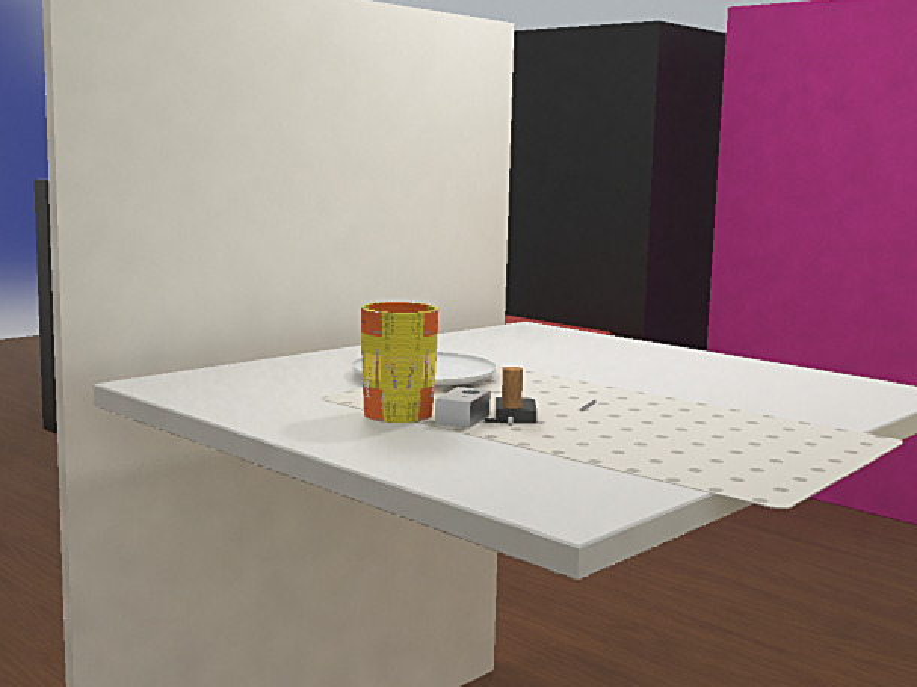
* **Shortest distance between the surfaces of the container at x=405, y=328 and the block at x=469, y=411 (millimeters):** 14 millimetres
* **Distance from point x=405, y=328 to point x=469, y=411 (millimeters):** 111 millimetres
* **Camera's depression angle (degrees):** 10°
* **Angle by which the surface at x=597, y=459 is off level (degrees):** 1°
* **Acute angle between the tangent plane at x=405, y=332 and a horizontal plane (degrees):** 89°
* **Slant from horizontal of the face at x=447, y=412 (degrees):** 90°
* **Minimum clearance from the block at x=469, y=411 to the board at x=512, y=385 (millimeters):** 5 millimetres
